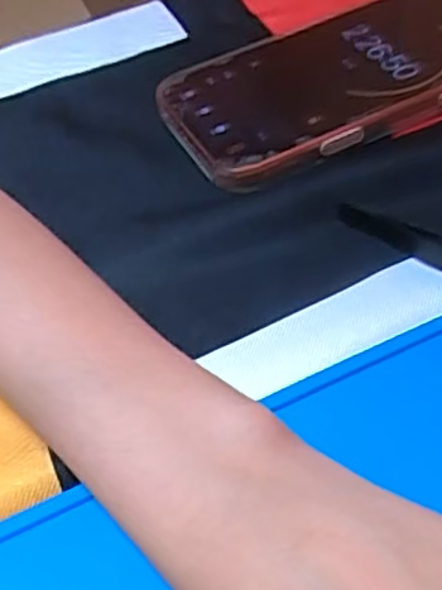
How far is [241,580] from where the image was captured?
0.519 feet

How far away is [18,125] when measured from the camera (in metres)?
0.374

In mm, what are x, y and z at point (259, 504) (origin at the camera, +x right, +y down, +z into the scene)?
(9, 48, 166)

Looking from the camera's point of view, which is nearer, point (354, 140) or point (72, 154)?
point (354, 140)

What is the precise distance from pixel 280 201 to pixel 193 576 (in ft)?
0.532

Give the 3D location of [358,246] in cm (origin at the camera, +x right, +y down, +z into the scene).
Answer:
(4.9, -1.7, 26.8)

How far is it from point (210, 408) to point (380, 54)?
0.217 meters

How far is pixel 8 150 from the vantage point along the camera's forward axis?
36.1cm

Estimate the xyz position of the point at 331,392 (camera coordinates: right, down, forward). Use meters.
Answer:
(0.035, 0.030, 0.229)

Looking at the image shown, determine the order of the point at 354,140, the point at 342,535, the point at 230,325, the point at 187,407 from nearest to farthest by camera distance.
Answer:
the point at 342,535
the point at 187,407
the point at 230,325
the point at 354,140

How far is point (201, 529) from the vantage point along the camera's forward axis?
0.165 meters

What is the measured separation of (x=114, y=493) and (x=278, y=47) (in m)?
0.247

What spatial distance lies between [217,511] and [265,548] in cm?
1.4

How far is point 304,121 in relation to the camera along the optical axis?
1.017 ft

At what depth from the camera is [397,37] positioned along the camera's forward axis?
34.4 centimetres

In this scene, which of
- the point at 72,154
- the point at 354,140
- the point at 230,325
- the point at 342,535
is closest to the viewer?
the point at 342,535

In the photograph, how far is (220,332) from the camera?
25.5 cm

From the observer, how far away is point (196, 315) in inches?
10.24

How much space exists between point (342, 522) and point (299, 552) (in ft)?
0.041

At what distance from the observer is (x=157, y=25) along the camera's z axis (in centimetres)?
40.9

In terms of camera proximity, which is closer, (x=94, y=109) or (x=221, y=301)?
(x=221, y=301)

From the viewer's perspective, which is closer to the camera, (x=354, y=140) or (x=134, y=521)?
(x=134, y=521)

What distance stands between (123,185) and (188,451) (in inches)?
6.78
